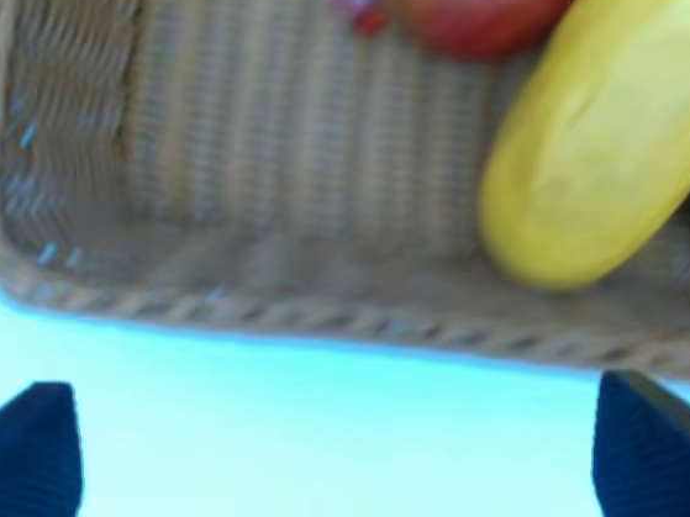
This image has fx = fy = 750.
Would taping a card over the right half of the image leave the mango mostly uncovered? Answer: no
Would pulling the mango to the left bring it closer to the centre of the photo? Answer: yes
